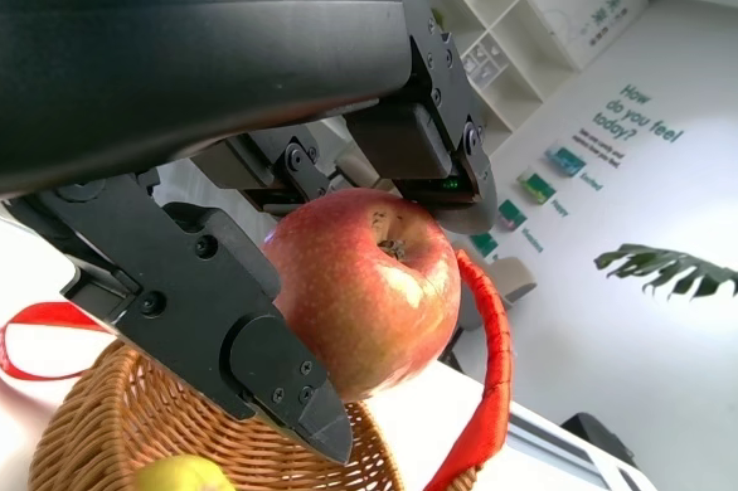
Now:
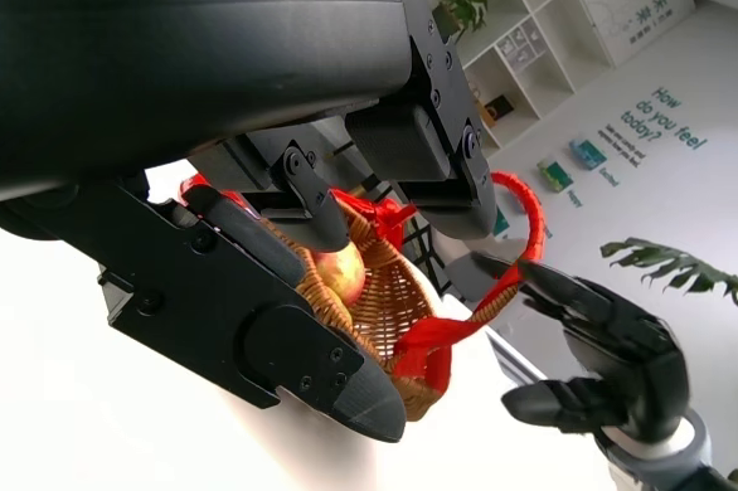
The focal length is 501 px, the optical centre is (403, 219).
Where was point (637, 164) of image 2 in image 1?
[617, 165]
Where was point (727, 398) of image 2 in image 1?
out of view
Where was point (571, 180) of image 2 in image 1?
[553, 190]
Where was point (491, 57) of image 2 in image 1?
hidden
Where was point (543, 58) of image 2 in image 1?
[506, 72]
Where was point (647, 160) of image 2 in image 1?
[627, 160]
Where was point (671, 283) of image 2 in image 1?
[675, 290]
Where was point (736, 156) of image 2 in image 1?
[715, 144]
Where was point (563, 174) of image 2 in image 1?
[544, 184]
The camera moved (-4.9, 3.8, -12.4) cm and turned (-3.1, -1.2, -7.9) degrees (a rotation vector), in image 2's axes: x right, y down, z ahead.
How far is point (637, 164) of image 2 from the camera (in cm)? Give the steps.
Match in image 1: (617, 165)
Lens distortion: small
Without the rotation = (617, 165) rotated by (3.1, 1.2, 7.9) degrees = (638, 168)
Parallax in y = 168 − 164 = 4 px, too small to triangulate
Estimated depth ≈ 322.6 cm
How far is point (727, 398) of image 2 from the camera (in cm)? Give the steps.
Match in image 1: out of view, so can't triangulate
Estimated depth ≈ 228.1 cm
